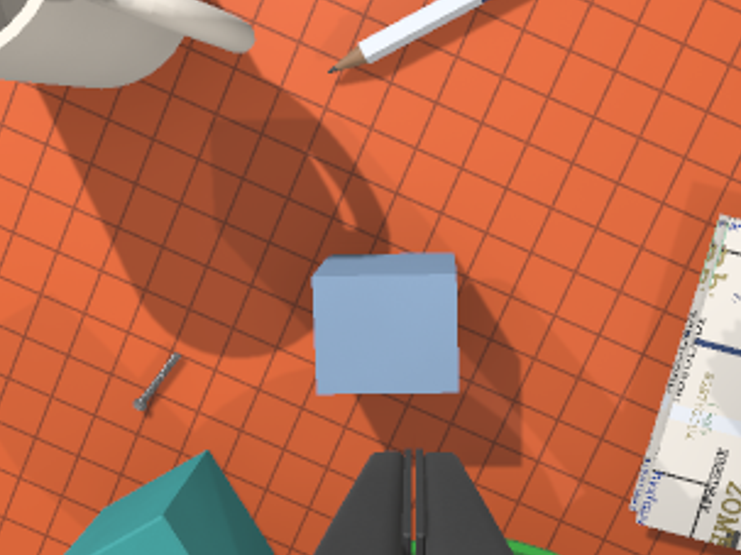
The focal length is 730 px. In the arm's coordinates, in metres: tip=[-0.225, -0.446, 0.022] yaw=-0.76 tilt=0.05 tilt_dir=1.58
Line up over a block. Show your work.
Block: at (387, 323)
Where the gripper would land: (424, 310)
Gap right in the picture ≈ -0.012 m
Gap up in the picture ≈ -0.005 m
Picture right, in the arm's axes = (cos(yaw), sin(yaw)) = (cos(-0.76), sin(-0.76)) = (0.725, -0.689)
Picture up, in the arm's axes = (-sin(yaw), cos(yaw)) = (0.689, 0.725)
Move = gap right × picture right + gap up × picture up = -0.012 × (0.725, -0.689) + (-0.005) × (0.689, 0.725) = (-0.012, 0.005) m
New position = tip + move = (-0.225, -0.446) + (-0.012, 0.005) = (-0.237, -0.441) m
Distance to move = √((-0.012)² + 0.005²) = 0.013 m
Lined up already (within 0.02 m)? 0.013 < 0.02, so yes
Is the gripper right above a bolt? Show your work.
Bolt: at (152, 387)
Where the gripper would land: (424, 310)
Gap right in the picture ≈ -0.103 m
Gap up in the picture ≈ -0.040 m
Picture right, in the arm's axes = (cos(yaw), sin(yaw)) = (cos(-0.76), sin(-0.76)) = (0.725, -0.689)
Picture up, in the arm's axes = (-sin(yaw), cos(yaw)) = (0.689, 0.725)
Move = gap right × picture right + gap up × picture up = -0.103 × (0.725, -0.689) + (-0.040) × (0.689, 0.725) = (-0.102, 0.042) m
New position = tip + move = (-0.225, -0.446) + (-0.102, 0.042) = (-0.327, -0.404) m
Distance to move = √((-0.102)² + 0.042²) = 0.110 m
Lined up (within 0.02 m)? 0.110 ≥ 0.02, so no
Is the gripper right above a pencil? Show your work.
Pencil: at (458, 1)
Where the gripper would land: (424, 310)
Gap right in the picture ≈ 0.011 m
Gap up in the picture ≈ 0.102 m
Picture right, in the arm's axes = (cos(yaw), sin(yaw)) = (cos(-0.76), sin(-0.76)) = (0.725, -0.689)
Picture up, in the arm's axes = (-sin(yaw), cos(yaw)) = (0.689, 0.725)
Move = gap right × picture right + gap up × picture up = 0.011 × (0.725, -0.689) + 0.102 × (0.689, 0.725) = (0.078, 0.066) m
New position = tip + move = (-0.225, -0.446) + (0.078, 0.066) = (-0.147, -0.380) m
Distance to move = √(0.078² + 0.066²) = 0.102 m
Lined up (within 0.02 m)? 0.102 ≥ 0.02, so no
